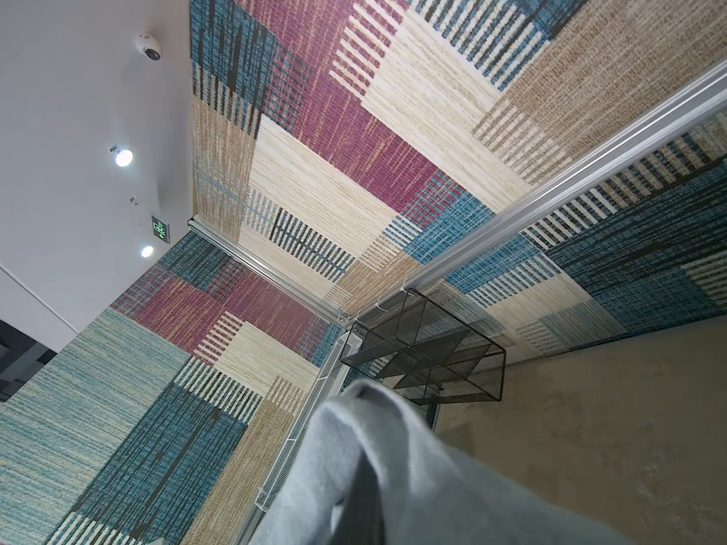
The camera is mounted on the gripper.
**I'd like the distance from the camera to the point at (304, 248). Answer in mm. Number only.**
824

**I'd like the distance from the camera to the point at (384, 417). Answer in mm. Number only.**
90

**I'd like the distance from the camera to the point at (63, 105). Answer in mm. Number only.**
1698

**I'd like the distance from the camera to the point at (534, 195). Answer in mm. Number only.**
413

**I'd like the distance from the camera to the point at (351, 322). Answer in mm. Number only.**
965

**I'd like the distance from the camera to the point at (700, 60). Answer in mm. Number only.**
296

